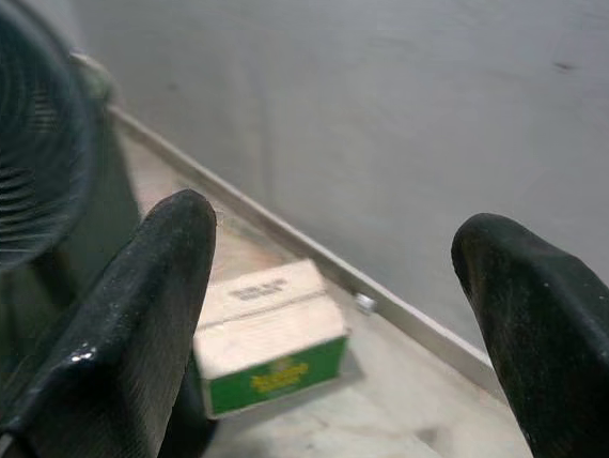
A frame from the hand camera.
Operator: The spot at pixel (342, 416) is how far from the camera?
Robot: Roughly 88.0 centimeters
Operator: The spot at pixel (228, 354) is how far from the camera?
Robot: Roughly 78.3 centimeters
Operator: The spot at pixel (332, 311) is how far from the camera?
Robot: Roughly 84.8 centimeters
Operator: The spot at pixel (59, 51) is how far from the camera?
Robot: Roughly 33.2 centimeters
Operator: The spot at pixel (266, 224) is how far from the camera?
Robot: Roughly 120.0 centimeters
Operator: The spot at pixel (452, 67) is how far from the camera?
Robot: Roughly 61.9 centimeters
